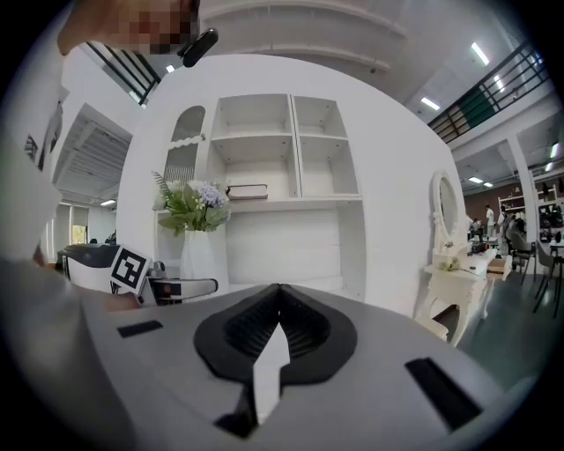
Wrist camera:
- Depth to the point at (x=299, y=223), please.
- ~79cm
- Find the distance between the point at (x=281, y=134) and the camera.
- ~56cm
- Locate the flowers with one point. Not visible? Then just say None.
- (x=191, y=203)
